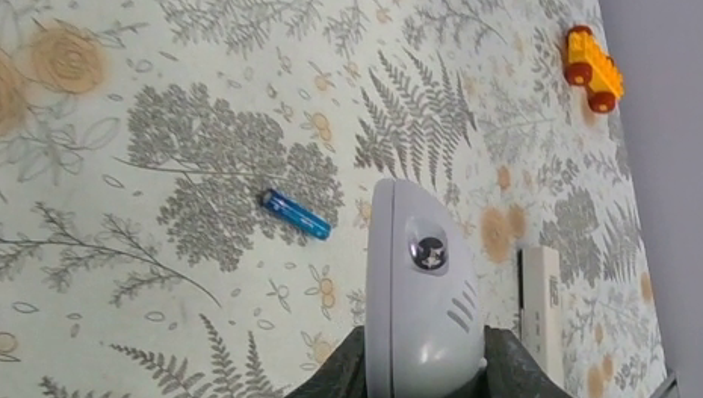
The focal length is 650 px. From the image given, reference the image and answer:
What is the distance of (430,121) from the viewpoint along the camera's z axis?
47.6cm

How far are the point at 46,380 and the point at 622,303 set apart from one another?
61.5 cm

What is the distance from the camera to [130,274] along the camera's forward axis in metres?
0.29

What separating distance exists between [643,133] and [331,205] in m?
0.57

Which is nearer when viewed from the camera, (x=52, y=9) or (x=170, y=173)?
(x=52, y=9)

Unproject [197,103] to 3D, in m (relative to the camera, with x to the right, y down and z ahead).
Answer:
(-0.072, -0.045, 0.330)

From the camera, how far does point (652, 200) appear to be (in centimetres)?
79.8

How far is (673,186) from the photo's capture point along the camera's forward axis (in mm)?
780

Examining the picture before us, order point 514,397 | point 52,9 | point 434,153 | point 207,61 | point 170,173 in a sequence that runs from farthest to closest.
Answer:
point 434,153 → point 207,61 → point 170,173 → point 52,9 → point 514,397

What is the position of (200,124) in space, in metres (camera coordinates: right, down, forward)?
(-0.071, -0.034, 0.330)

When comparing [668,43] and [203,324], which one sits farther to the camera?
[668,43]

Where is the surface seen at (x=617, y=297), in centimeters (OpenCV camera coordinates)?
(30.0, 11.0, 69.3)

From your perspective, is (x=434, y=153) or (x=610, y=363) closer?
(x=434, y=153)

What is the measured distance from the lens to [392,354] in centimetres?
10.4

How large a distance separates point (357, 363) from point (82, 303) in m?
0.19

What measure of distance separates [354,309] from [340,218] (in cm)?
5.4

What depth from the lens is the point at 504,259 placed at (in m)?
0.52

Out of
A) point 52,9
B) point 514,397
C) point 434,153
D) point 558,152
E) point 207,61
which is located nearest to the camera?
point 514,397

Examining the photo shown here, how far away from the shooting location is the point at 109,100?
298mm

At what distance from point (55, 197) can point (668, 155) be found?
72.7 cm

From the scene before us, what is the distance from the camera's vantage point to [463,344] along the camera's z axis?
107 mm

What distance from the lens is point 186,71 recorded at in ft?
1.08

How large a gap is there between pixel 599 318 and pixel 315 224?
413 mm
